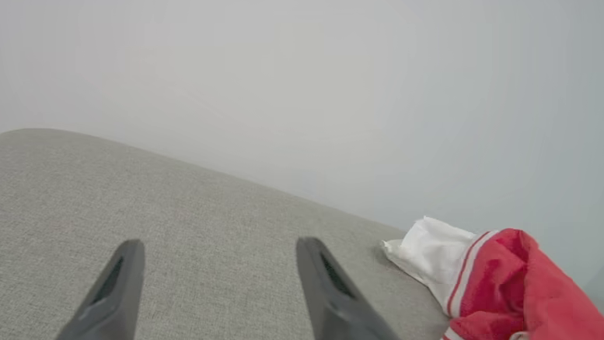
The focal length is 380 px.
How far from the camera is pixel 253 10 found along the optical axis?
53.9cm

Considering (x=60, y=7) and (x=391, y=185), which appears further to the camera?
(x=391, y=185)

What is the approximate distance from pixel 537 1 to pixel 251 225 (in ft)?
1.76

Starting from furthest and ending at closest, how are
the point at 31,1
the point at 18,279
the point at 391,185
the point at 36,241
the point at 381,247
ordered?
the point at 391,185
the point at 31,1
the point at 381,247
the point at 36,241
the point at 18,279

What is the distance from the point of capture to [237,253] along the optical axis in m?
0.32

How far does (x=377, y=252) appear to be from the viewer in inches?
15.85

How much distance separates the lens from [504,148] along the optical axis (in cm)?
70.6

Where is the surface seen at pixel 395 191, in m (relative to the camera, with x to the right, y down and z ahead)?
(0.158, 0.038, 0.706)

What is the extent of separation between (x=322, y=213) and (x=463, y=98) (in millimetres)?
347

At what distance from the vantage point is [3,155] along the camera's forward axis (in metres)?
0.34

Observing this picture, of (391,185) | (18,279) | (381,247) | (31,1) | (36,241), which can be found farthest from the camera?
(391,185)

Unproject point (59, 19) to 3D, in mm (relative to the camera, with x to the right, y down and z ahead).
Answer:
(-345, -219, 498)

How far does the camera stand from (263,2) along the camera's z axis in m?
0.54

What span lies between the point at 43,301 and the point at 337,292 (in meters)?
0.23

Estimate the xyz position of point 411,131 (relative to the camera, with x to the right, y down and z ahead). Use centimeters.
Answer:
(17.2, -6.0, 66.4)

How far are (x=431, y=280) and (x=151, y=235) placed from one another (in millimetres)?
259

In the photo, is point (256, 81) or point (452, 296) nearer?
point (452, 296)

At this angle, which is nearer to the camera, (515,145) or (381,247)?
(381,247)

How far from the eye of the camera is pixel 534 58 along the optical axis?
650 millimetres

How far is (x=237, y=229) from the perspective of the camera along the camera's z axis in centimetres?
35.6

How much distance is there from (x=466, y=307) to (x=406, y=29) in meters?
0.41

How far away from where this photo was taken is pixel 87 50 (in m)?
0.52

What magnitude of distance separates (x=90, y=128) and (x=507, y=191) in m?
0.73
